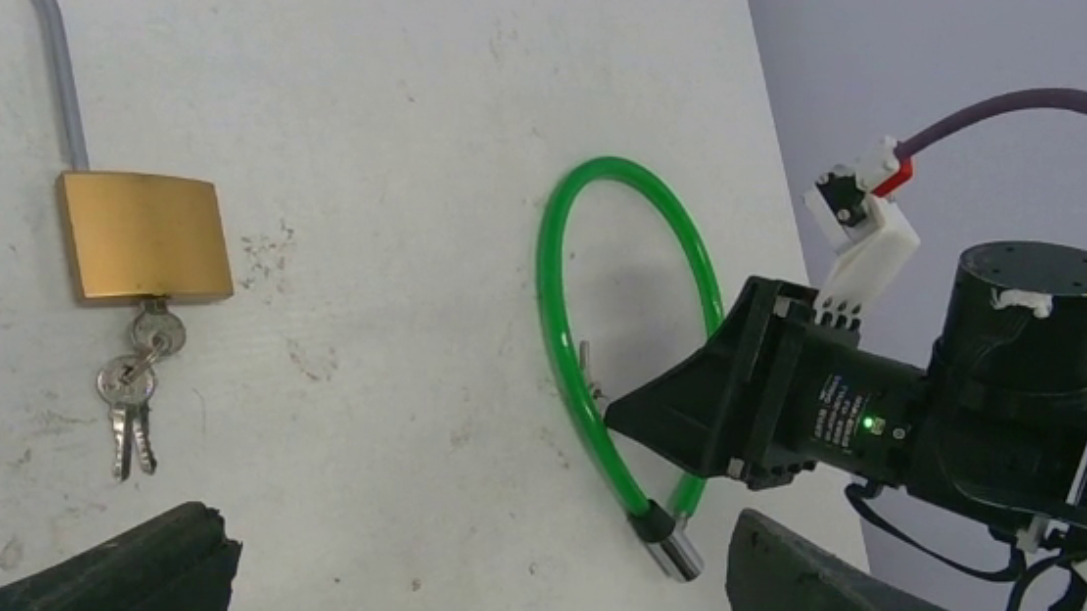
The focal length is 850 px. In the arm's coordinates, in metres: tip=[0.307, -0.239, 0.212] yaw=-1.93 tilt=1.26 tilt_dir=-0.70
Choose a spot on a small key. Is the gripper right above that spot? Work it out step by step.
Small key: at (128, 384)
Going straight down, the gripper lands at: (68, 566)
Error right in the picture ≈ 0.011 m
Error up in the picture ≈ 0.066 m
Picture right, in the arm's axes = (cos(yaw), sin(yaw)) = (cos(-1.93), sin(-1.93)) = (-0.352, -0.936)
Picture up, in the arm's axes = (-sin(yaw), cos(yaw)) = (0.936, -0.352)
Move = error right · picture right + error up · picture up = 0.011 · (-0.352, -0.936) + 0.066 · (0.936, -0.352) = (0.058, -0.034) m
Goal = tip + move = (0.307, -0.239) + (0.058, -0.034) = (0.365, -0.273) m
Length of the move = √(0.058² + (-0.034)²) = 0.067 m
Lined up (within 0.02 m)? 0.067 ≥ 0.02, so no
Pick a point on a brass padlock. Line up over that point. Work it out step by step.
Brass padlock: at (143, 237)
Going straight down, the gripper lands at: (68, 566)
Error right in the picture ≈ 0.006 m
Error up in the picture ≈ 0.118 m
Picture right, in the arm's axes = (cos(yaw), sin(yaw)) = (cos(-1.93), sin(-1.93)) = (-0.352, -0.936)
Picture up, in the arm's axes = (-sin(yaw), cos(yaw)) = (0.936, -0.352)
Move = error right · picture right + error up · picture up = 0.006 · (-0.352, -0.936) + 0.118 · (0.936, -0.352) = (0.108, -0.047) m
Goal = tip + move = (0.307, -0.239) + (0.108, -0.047) = (0.415, -0.286) m
Length of the move = √(0.108² + (-0.047)²) = 0.118 m
Lined up to begin with (within 0.02 m)? 0.118 ≥ 0.02, so no
